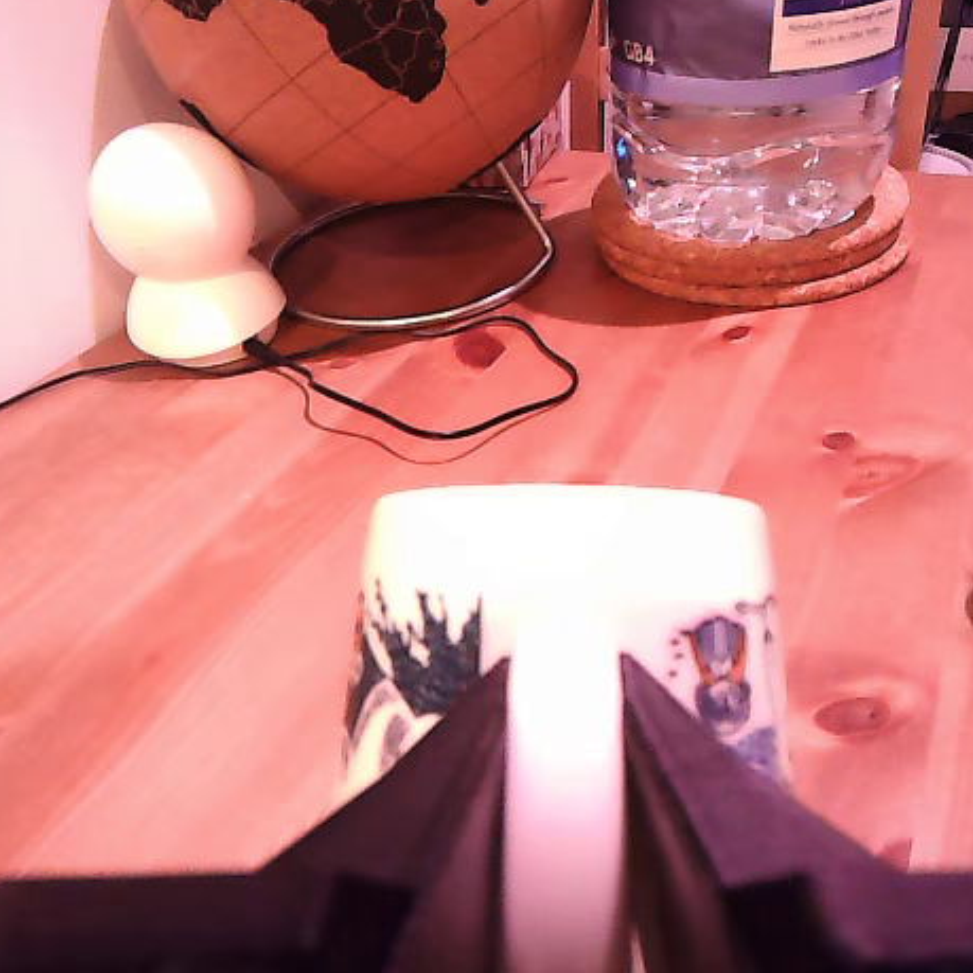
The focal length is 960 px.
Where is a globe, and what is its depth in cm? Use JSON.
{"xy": [363, 77], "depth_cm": 44.7}
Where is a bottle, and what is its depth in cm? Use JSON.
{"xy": [755, 62], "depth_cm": 45.8}
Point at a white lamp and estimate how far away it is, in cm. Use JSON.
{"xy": [170, 193], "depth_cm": 47.2}
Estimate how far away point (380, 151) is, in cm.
48.7
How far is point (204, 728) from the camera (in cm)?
32.5
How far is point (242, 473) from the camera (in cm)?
44.5
